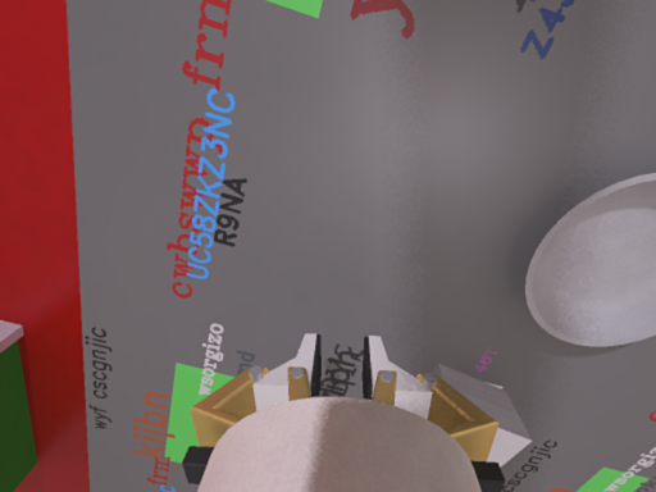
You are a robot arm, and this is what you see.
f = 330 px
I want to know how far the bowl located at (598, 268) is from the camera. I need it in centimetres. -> Depth: 15.5 centimeters.
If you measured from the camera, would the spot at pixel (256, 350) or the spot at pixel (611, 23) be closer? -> The spot at pixel (611, 23) is in front.
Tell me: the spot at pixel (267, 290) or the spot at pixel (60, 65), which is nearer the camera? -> The spot at pixel (267, 290) is nearer the lens.
